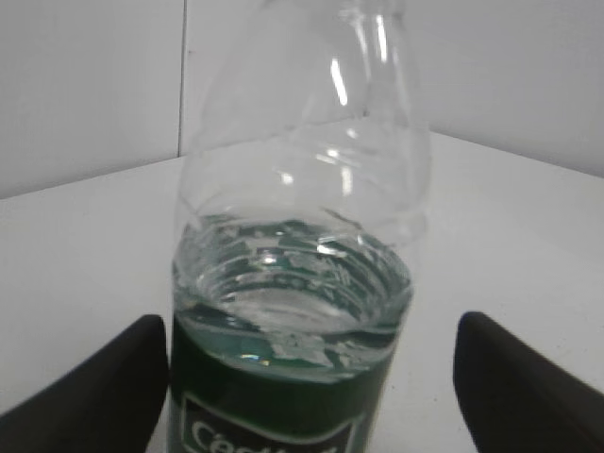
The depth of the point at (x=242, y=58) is 45.7 cm.
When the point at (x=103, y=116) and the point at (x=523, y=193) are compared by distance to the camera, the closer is the point at (x=103, y=116).
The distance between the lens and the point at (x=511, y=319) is 26.9 cm.
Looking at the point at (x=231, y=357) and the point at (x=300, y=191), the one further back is the point at (x=300, y=191).
